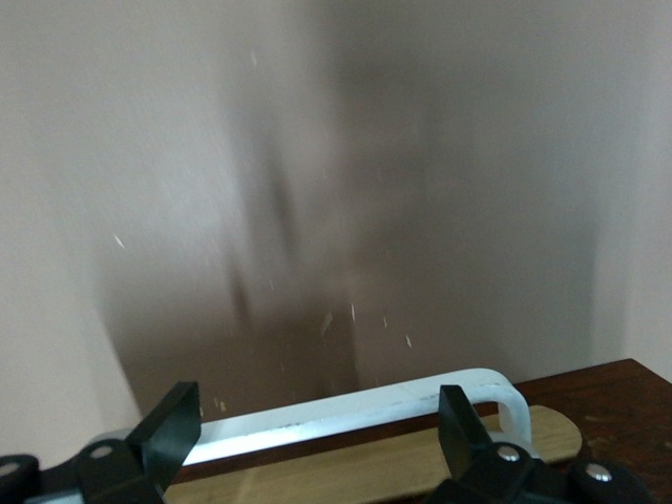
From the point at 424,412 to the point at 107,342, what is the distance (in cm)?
23.6

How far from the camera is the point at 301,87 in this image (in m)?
0.247

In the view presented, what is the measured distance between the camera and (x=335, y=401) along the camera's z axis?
15.3cm

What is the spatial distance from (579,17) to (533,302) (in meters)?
0.193

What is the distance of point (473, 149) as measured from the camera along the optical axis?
10.60 inches

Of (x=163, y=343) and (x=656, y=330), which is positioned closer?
(x=163, y=343)

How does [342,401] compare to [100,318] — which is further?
[100,318]

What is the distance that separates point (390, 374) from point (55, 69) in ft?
0.966

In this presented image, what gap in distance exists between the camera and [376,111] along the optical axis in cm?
25.6

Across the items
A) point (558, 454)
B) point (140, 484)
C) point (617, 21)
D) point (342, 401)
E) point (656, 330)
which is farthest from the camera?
point (656, 330)

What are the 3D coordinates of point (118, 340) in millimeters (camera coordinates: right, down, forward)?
(-156, 59, 284)

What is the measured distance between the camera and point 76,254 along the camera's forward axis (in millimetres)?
263

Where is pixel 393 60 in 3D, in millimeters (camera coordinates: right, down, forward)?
(33, -120, 248)

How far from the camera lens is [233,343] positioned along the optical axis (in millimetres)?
294

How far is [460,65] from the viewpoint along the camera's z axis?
25.2cm

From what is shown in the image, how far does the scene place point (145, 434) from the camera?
0.117 meters

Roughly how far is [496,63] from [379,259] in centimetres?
14.6

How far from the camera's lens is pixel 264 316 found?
0.290 meters

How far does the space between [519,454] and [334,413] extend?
0.213 ft

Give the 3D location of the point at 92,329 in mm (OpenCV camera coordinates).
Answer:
(-171, 50, 280)

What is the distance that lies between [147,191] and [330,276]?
0.131m

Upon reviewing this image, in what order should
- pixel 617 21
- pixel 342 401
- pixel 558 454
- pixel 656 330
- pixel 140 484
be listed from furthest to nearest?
pixel 656 330, pixel 617 21, pixel 558 454, pixel 342 401, pixel 140 484
